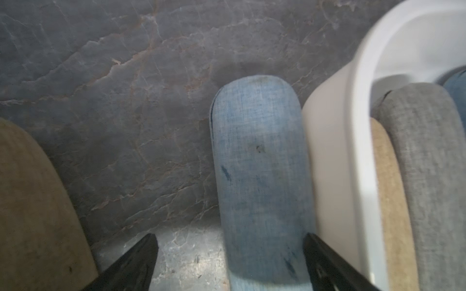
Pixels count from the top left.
Operator: How far laterally do the gripper fingers have to travel to be aligned with the blue case at pixel (260, 176)?
Robot: Around 1.7 cm to the right.
Operator: Determine the axial distance between the fingertips and the blue case at pixel (260, 176).
Robot: Looks like 1.6 cm.
Operator: My hand camera: how far up or down to the blue case at pixel (260, 176) from my aim?
Robot: Shift 3.0 cm up to line up.
